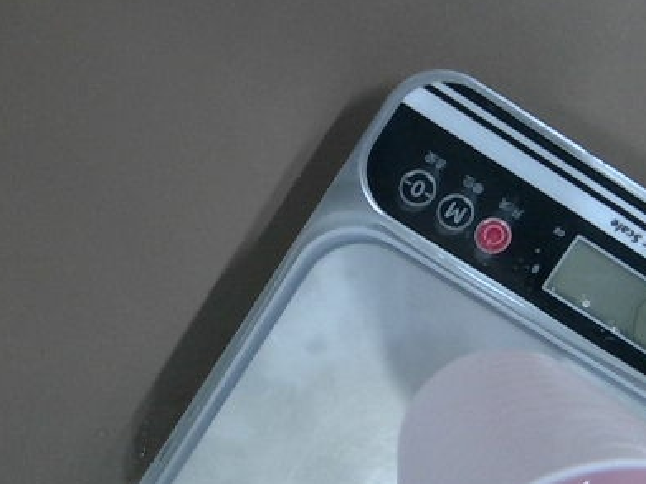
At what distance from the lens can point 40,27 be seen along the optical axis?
252 mm

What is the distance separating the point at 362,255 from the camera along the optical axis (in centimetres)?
22.9

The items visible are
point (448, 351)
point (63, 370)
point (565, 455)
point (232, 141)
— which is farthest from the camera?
point (63, 370)

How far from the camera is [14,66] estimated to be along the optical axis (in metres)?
0.255

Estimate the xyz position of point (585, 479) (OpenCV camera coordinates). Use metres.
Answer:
(0.070, 0.063, 0.205)

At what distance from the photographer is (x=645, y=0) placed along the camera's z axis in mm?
246

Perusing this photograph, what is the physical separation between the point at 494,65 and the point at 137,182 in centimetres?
12.7

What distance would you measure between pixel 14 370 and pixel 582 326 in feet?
0.646

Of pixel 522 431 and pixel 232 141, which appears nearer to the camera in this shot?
pixel 522 431

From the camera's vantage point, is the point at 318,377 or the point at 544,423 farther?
the point at 318,377

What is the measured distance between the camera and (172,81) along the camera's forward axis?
0.837 feet

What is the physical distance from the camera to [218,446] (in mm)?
244

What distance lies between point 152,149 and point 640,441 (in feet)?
0.571

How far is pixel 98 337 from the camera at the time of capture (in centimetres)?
27.7

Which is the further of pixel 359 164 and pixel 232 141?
pixel 232 141

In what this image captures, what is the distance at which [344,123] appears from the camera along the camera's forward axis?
0.256 meters

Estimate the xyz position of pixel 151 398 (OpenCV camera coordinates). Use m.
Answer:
(-0.061, 0.056, 0.282)

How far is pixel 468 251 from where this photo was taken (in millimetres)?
245

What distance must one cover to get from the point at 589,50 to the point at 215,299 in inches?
6.03

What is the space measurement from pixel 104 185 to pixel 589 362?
0.552ft

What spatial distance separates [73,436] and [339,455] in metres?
0.103

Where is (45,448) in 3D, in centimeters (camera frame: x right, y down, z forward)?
(-10.0, 7.4, 28.7)

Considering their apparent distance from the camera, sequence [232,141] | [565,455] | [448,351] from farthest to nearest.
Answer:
[232,141], [448,351], [565,455]
